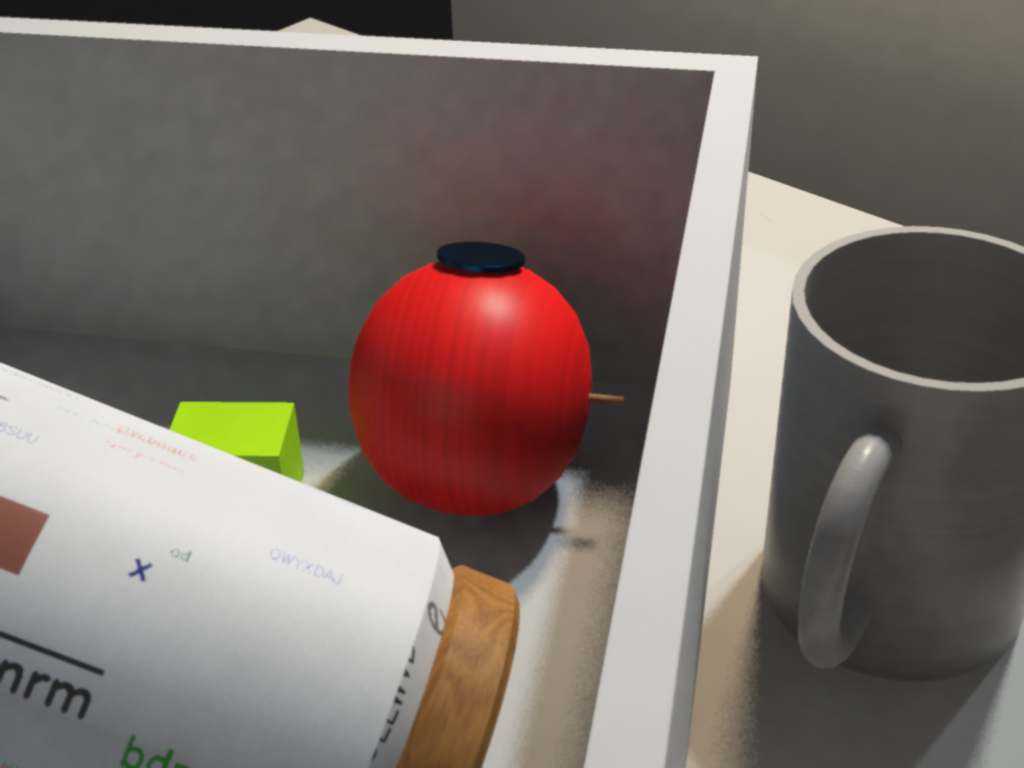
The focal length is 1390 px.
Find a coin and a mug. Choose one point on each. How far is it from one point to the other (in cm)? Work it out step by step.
Coin: at (481, 257), depth ~ 40.1 cm
Mug: at (929, 446), depth ~ 32.6 cm
Offset in the image plane ~ 11.9 cm
Depth offset = 40.1 - 32.6 = 7.5 cm
Straight-line distance = sqrt(offset in the image plane**2 + depth offset**2) = sqrt(11.9**2 + 7.5**2) = 14.1 cm
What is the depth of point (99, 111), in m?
0.455
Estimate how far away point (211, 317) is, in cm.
49.7
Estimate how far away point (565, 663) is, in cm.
37.8
